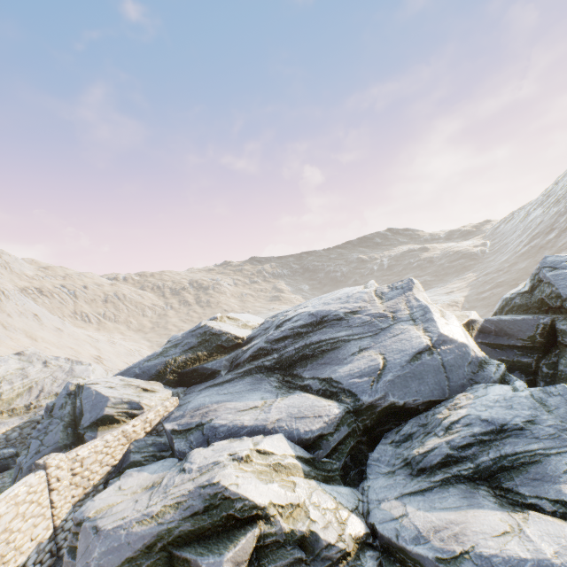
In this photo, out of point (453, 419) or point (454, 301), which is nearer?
point (453, 419)

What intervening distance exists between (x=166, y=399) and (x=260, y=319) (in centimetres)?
1473

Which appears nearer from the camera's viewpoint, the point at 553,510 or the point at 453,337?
the point at 553,510

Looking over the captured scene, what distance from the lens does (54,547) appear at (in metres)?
9.69

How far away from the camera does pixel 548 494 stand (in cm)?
608

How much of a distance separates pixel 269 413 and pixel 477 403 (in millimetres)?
7102

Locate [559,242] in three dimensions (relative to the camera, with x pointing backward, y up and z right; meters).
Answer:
(-66.25, 9.63, 64.49)

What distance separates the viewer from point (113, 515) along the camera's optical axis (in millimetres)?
7340

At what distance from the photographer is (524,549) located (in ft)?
17.1

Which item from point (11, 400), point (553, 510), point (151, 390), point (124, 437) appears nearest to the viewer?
point (553, 510)

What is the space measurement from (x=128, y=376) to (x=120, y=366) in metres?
59.1

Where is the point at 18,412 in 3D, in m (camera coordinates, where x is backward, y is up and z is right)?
(-19.53, -8.88, -18.28)

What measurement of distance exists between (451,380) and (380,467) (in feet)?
13.4

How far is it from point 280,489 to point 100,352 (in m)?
79.0

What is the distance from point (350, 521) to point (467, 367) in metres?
6.96

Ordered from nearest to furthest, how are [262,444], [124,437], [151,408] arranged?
[262,444] < [124,437] < [151,408]

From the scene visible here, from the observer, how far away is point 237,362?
17609 millimetres

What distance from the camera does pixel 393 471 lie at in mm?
8680

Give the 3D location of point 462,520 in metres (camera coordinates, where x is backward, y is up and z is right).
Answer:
(-6.20, -5.18, 3.90)

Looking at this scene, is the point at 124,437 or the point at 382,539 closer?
the point at 382,539

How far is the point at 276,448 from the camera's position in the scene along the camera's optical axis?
8.66 meters

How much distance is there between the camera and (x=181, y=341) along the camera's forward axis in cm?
2009

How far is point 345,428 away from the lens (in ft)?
32.2
